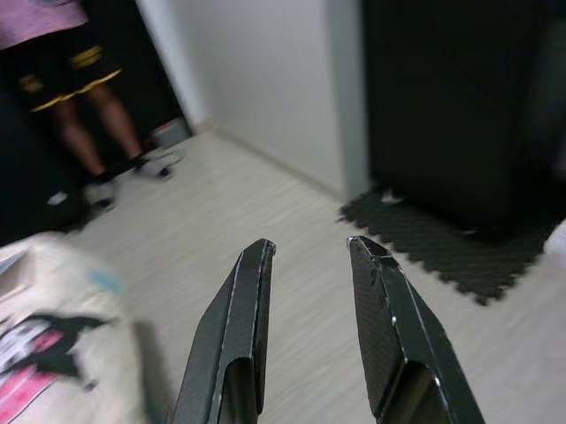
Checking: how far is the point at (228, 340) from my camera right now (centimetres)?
6.9
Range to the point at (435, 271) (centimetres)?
100.1
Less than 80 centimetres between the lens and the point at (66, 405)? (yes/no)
Yes.
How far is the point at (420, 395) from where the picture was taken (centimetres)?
6.7
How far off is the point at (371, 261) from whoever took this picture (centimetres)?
9.0
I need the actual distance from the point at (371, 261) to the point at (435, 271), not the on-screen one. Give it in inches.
39.6
